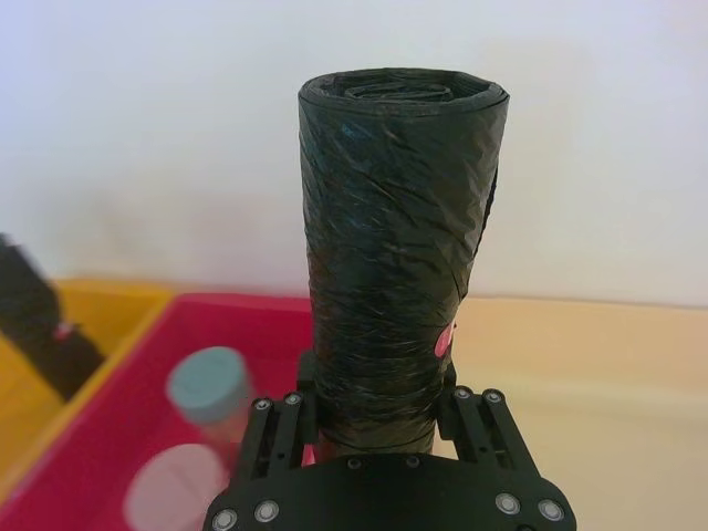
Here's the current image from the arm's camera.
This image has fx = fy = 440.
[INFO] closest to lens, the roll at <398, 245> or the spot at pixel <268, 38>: roll at <398, 245>
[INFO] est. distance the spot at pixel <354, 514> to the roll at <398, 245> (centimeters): 6.1
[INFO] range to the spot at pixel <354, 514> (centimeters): 9.7
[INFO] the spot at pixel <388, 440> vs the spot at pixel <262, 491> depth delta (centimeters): 4.2
